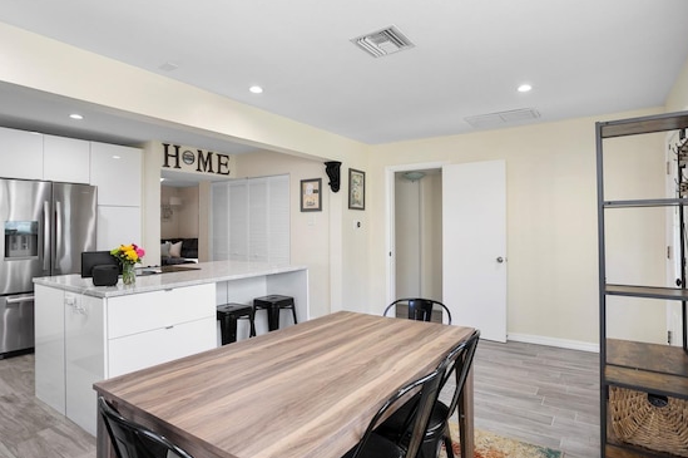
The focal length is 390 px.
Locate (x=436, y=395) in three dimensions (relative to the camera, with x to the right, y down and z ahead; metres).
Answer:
(0.33, 0.60, 1.39)

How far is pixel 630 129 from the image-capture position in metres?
2.04

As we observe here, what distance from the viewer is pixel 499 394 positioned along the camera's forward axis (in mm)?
2970

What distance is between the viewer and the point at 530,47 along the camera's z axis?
2.37 meters

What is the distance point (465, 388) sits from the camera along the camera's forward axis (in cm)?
197

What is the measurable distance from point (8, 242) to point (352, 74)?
3.99 meters

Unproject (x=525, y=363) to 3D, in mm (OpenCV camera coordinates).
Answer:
(1721, 1265, 3624)

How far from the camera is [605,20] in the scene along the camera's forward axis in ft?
6.72

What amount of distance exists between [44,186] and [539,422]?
5.19 m

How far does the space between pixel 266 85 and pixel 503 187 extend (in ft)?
9.01

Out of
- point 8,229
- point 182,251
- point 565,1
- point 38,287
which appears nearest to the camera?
point 565,1

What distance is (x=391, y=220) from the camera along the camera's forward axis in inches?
207

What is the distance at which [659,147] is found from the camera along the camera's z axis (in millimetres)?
3509

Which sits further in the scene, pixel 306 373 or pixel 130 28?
pixel 130 28

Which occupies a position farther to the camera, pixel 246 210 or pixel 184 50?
pixel 246 210

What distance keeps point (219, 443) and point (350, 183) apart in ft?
13.7

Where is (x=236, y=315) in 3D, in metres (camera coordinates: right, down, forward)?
(-0.95, 0.76, 3.48)

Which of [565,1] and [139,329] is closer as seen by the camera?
[565,1]

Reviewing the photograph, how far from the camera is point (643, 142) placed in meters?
3.57

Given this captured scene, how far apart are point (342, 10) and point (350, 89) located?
3.88ft

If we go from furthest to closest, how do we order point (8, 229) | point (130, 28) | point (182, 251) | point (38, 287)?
point (182, 251), point (8, 229), point (38, 287), point (130, 28)

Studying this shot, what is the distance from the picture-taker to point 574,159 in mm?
3938

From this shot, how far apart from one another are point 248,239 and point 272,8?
14.2 feet
